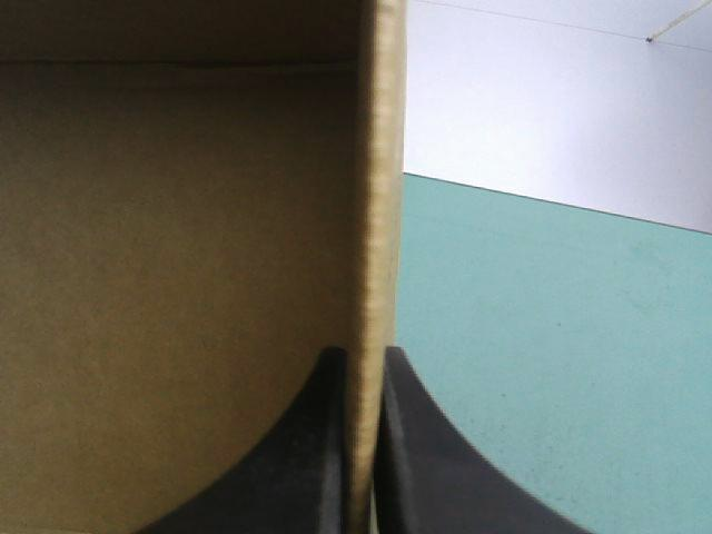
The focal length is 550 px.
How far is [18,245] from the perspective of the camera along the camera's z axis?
0.618 feet

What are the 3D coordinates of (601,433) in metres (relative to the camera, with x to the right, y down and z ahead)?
(0.190, 0.148, 0.427)

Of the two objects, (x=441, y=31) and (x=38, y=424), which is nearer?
(x=38, y=424)

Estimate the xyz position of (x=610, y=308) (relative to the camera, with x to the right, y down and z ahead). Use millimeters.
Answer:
(227, 60, 493)

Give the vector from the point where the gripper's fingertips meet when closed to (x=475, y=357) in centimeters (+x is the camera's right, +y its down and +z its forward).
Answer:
(9.9, 6.4, 33.4)

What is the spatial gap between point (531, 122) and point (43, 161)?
5.910 ft

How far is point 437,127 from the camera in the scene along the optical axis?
1.772 meters

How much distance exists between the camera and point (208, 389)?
0.183 m

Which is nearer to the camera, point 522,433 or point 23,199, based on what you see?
point 23,199

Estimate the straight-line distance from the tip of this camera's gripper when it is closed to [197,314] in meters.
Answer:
0.080

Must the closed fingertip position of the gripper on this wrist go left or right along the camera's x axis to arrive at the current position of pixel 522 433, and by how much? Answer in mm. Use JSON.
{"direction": "right", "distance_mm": 127}

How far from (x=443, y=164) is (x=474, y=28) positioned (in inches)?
29.09

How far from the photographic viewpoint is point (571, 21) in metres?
2.167

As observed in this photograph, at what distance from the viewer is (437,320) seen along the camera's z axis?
47.3cm

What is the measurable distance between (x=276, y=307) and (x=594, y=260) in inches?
16.78

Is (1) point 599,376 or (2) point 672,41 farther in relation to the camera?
(2) point 672,41

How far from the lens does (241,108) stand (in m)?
0.178

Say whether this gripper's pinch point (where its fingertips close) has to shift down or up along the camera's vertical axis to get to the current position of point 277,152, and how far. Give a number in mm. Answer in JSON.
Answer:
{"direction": "up", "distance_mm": 60}

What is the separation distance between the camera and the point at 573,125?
1.822 m

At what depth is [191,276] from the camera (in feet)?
0.595

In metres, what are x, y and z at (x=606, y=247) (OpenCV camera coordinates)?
(0.243, 0.006, 0.533)

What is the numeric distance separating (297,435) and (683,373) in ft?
1.571

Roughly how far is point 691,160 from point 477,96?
0.701m

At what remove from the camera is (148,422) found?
0.187m

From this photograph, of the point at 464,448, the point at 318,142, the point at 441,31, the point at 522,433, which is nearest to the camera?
the point at 464,448

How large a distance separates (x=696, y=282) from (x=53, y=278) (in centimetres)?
53.3

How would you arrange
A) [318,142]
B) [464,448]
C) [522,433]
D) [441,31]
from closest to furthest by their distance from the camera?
[464,448] → [318,142] → [522,433] → [441,31]
